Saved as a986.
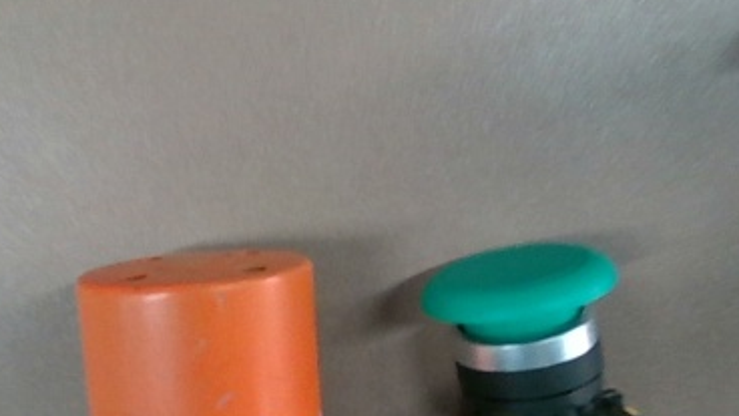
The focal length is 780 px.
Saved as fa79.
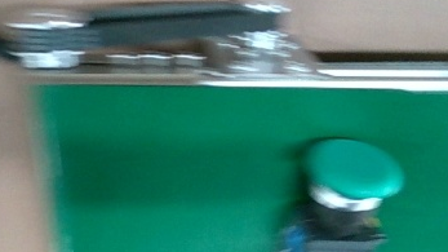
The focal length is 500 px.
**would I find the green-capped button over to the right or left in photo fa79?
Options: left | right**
right

